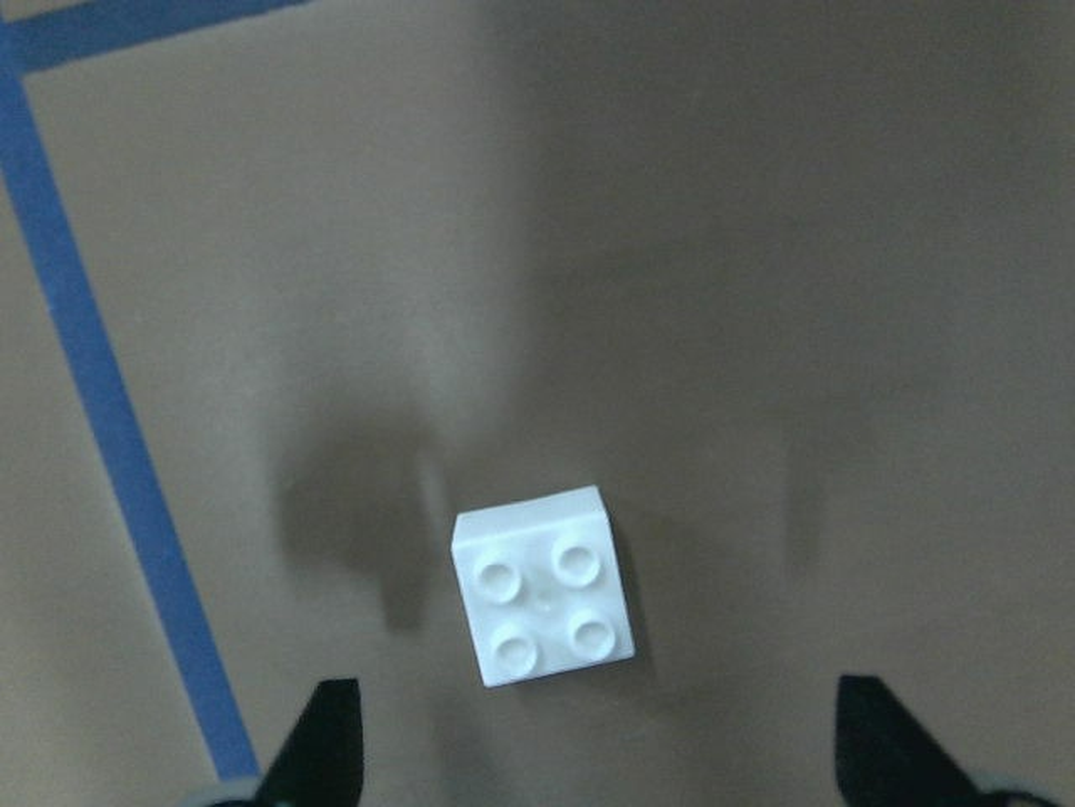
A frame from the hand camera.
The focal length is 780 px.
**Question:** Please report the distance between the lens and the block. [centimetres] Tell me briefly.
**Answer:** Close to 15.9 centimeters.

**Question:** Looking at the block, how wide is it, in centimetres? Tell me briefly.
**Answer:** Just about 3.2 centimeters.

